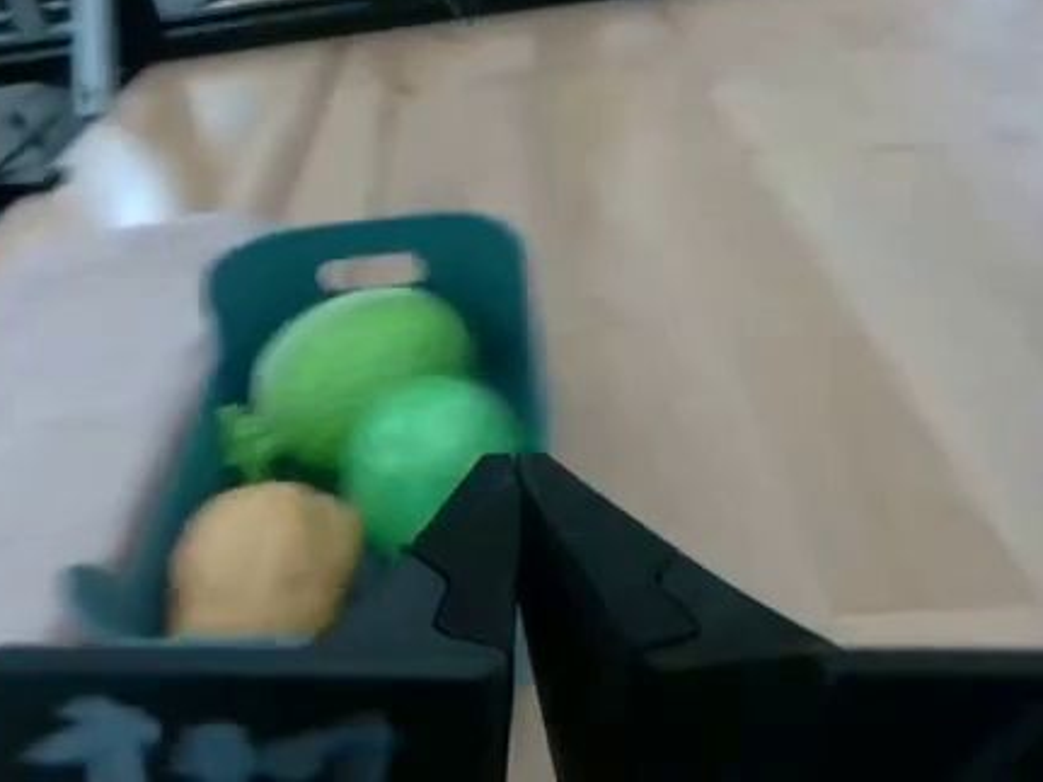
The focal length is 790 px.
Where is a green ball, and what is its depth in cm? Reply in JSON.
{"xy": [444, 422], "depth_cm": 19.9}
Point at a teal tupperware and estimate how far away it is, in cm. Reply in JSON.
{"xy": [262, 284], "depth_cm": 26.6}
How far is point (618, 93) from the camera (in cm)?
47.9
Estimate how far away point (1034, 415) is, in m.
0.234
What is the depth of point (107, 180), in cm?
48.5
